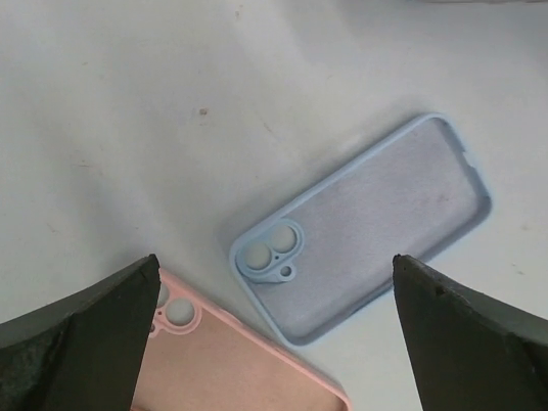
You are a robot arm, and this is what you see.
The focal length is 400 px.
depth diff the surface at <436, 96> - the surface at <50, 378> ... 6.3in
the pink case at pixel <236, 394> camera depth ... 9.1in
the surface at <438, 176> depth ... 9.4in
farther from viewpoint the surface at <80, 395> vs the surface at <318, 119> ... The surface at <318, 119>
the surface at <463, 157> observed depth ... 9.5in
